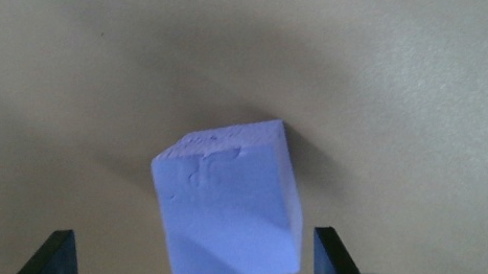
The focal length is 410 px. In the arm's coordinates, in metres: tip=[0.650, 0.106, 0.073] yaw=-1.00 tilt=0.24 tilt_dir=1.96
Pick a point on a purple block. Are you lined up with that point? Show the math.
Purple block: at (225, 201)
Spot straight below the gripper: (205, 220)
Offset right in the picture ≈ 0.009 m
Offset up in the picture ≈ 0.010 m
Picture right, in the arm's axes = (cos(yaw), sin(yaw)) = (cos(-1.00), sin(-1.00)) = (0.540, -0.841)
Picture up, in the arm's axes = (-sin(yaw), cos(yaw)) = (0.841, 0.540)
Move = offset right · picture right + offset up · picture up = 0.009 · (0.540, -0.841) + 0.010 · (0.841, 0.540) = (0.013, -0.002) m
Target = tip + move = (0.650, 0.106) + (0.013, -0.002) = (0.663, 0.104) m
Distance to move = √(0.013² + (-0.002)²) = 0.013 m
Lined up (within 0.02 m)? 0.013 < 0.02, so yes
